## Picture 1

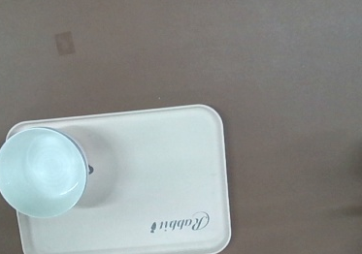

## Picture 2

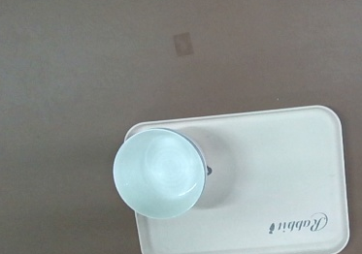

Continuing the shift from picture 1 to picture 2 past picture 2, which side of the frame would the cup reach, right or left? Right.
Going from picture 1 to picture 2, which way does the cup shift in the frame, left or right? Right.
